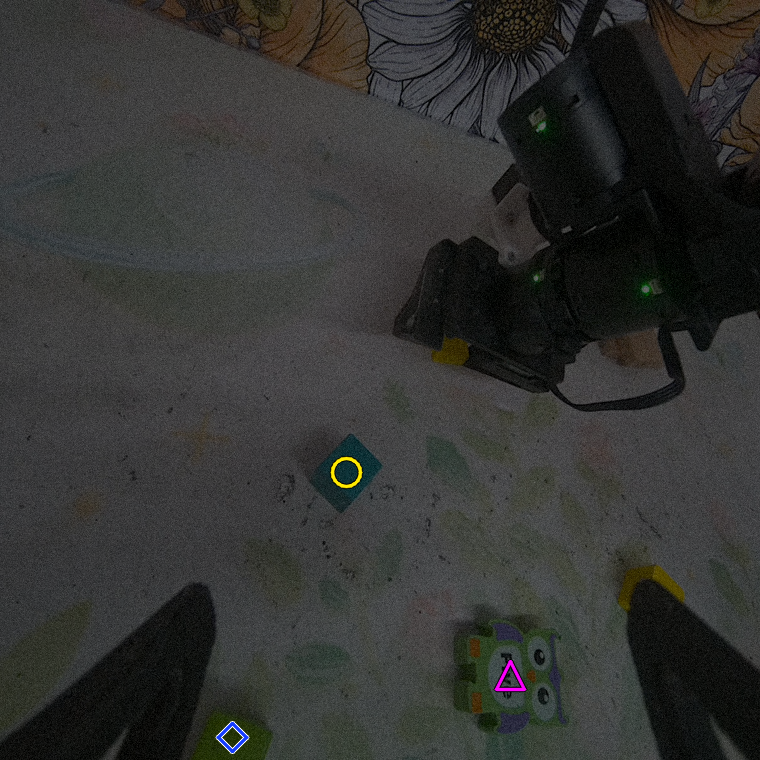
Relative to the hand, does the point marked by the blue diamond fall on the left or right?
left
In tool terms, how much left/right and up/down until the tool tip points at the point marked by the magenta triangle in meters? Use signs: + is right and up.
(+0.054, -0.187)
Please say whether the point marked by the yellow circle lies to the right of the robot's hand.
No.
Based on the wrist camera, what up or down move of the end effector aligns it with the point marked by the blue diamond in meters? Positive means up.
-0.134
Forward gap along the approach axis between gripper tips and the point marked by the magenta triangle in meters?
0.092
